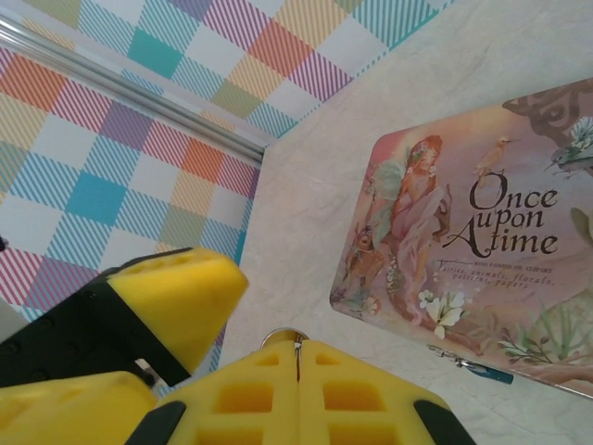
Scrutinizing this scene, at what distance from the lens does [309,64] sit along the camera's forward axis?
647 millimetres

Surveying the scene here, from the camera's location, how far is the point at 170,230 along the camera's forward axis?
767mm

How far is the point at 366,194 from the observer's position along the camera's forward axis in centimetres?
35.2

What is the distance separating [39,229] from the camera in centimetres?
63.1

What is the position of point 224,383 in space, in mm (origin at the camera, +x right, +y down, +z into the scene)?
(-13, 31, 71)

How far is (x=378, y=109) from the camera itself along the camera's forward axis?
1.764 ft

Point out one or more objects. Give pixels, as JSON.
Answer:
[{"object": "padlock", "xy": [283, 336]}]

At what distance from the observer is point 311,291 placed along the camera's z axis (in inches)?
20.41

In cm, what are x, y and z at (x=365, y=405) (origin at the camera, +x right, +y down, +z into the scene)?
(1.5, 3.7, 7.3)

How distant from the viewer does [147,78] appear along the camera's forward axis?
75.3cm

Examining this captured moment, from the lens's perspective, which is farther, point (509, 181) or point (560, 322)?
point (509, 181)

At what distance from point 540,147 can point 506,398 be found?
0.184m

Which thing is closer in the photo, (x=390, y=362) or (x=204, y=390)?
(x=204, y=390)

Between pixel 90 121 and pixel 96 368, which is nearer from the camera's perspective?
pixel 96 368

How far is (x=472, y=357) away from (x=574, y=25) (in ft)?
1.043

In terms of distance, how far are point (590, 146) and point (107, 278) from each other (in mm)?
260

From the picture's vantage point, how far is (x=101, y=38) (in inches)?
26.58

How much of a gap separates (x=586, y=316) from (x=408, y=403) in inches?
6.71
